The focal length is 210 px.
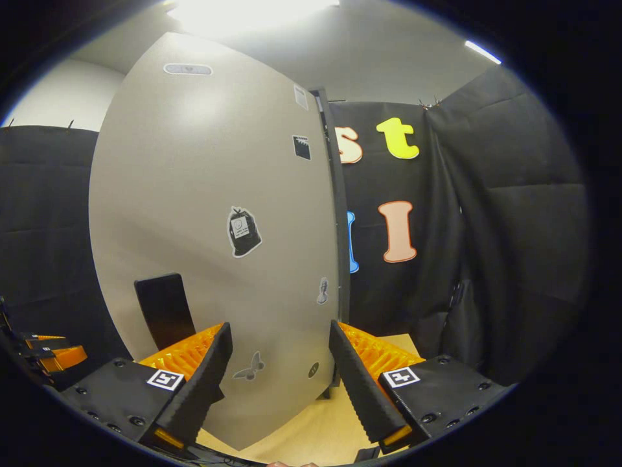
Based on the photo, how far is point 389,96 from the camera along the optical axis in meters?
0.92

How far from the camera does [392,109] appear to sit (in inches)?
35.77

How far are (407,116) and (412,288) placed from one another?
1031 millimetres

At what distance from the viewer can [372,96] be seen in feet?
3.02

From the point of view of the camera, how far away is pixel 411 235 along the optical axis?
900mm

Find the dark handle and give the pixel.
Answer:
(164, 310)

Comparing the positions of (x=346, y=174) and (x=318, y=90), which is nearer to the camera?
(x=318, y=90)

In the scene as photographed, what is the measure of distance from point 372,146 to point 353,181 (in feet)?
0.80

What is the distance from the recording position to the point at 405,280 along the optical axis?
0.90 metres

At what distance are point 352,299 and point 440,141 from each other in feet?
3.33

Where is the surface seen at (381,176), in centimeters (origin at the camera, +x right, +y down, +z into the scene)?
(34.0, -29.8, 90.4)

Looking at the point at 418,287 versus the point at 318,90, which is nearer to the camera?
the point at 318,90

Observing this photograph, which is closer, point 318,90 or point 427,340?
point 318,90

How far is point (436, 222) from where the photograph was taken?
88.0cm

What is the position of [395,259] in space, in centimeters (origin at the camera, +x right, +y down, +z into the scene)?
(39.6, 13.0, 90.3)

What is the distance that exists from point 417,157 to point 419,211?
31.3 cm

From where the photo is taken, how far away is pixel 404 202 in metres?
0.90

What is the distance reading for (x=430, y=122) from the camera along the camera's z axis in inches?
34.17
